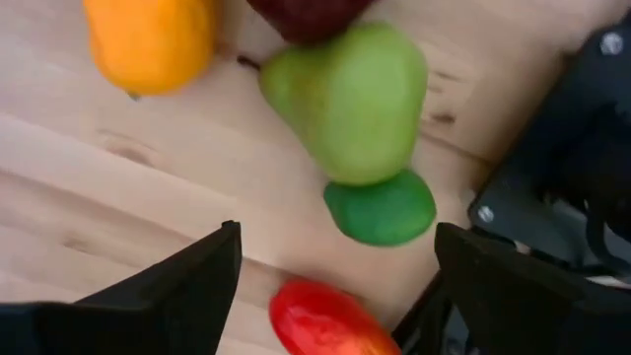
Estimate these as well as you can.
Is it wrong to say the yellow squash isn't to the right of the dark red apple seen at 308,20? no
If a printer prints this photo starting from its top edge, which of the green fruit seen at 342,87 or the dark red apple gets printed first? the dark red apple
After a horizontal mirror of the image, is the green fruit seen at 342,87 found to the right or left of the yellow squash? left
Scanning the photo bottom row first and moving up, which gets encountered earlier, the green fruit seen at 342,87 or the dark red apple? the green fruit
